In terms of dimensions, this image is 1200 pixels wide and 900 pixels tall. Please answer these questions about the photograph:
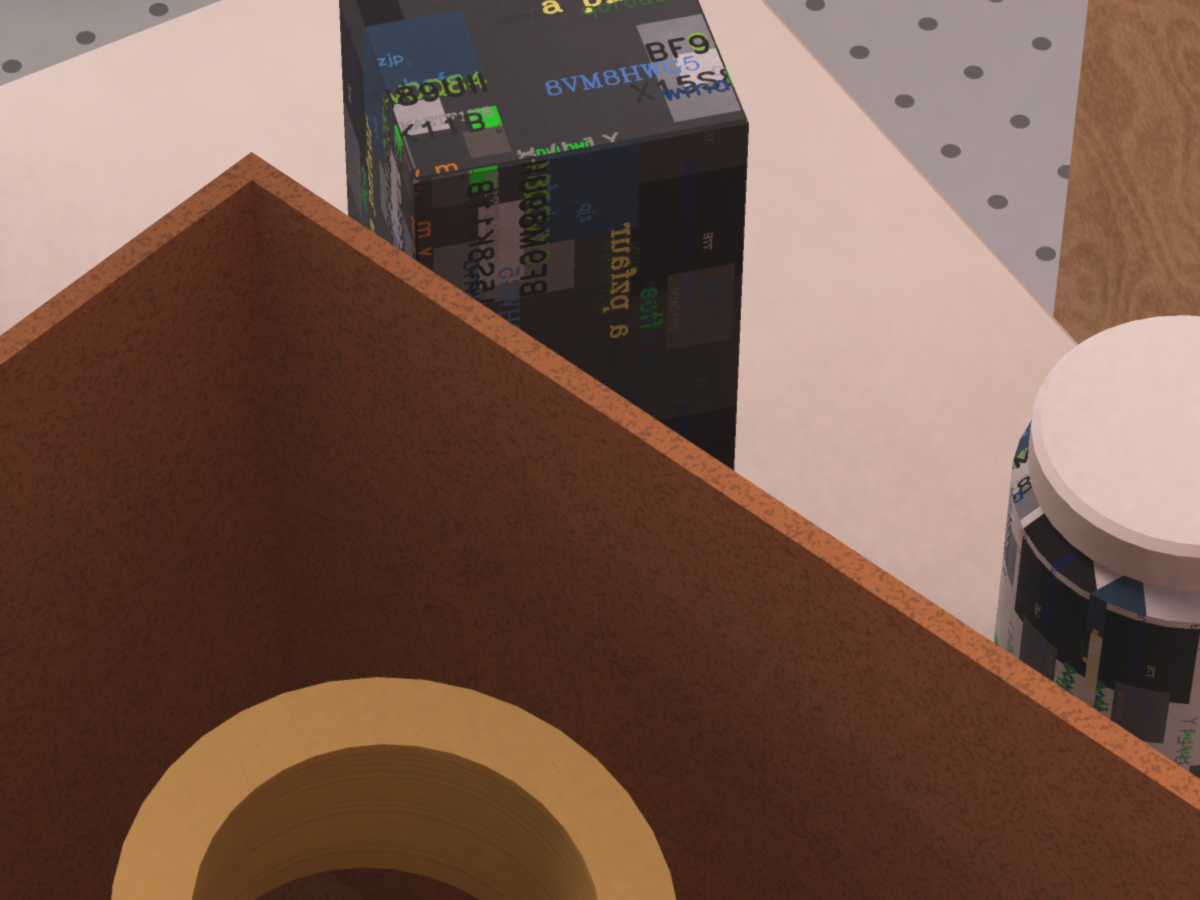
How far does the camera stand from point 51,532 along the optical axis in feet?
3.23

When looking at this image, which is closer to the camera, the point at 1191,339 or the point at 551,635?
the point at 551,635

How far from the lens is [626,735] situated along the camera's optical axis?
99.8cm

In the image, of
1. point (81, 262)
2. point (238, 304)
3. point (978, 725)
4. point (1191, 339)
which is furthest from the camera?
point (81, 262)

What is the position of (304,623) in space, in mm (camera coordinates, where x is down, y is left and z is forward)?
(38, 65, 1069)

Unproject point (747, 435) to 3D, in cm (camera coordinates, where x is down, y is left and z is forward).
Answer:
(-0.4, -3.7, 122.9)

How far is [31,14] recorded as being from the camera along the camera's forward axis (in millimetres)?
2717

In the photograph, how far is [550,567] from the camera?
0.98m

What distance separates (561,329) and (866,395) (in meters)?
0.22

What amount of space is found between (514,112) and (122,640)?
140 mm

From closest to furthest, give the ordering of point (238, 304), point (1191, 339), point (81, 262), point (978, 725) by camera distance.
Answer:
point (978, 725)
point (238, 304)
point (1191, 339)
point (81, 262)

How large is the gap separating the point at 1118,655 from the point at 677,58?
0.17 meters

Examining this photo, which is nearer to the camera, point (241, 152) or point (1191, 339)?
point (1191, 339)

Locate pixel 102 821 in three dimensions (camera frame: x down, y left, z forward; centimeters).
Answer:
(8.1, 10.8, 106.2)

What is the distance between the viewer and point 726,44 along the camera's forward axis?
4.349ft

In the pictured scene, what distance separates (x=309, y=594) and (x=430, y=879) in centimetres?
7.9

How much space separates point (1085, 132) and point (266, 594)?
23.64 inches

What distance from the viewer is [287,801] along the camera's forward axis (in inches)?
36.37

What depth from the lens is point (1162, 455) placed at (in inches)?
42.38

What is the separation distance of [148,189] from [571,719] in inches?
12.73

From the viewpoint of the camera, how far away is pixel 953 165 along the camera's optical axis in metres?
2.64

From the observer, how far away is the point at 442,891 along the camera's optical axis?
1096 mm
